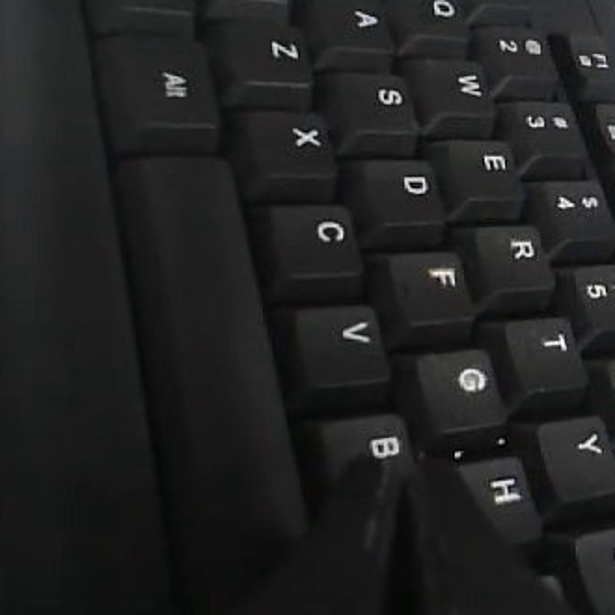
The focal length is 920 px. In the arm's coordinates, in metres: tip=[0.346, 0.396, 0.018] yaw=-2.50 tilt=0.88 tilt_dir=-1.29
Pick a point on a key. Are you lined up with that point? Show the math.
Key: at (369, 28)
Where the gripper would land if lowered vertically: (365, 586)
Error right in the image ≈ 0.000 m
Error up in the image ≈ 0.106 m
Image right, in the arm's axes = (cos(yaw), sin(yaw)) = (cos(-2.50), sin(-2.50)) = (-0.801, -0.598)
Image up, in the arm's axes = (-sin(yaw), cos(yaw)) = (0.598, -0.801)
Move = error right × image right + error up × image up = 0.000 × (-0.801, -0.598) + 0.106 × (0.598, -0.801) = (0.063, -0.085) m
Target = tip + move = (0.346, 0.396) + (0.063, -0.085) = (0.409, 0.311) m
Distance to move = √(0.063² + (-0.085)²) = 0.106 m
Lined up (within 0.02 m)? 0.106 ≥ 0.02, so no
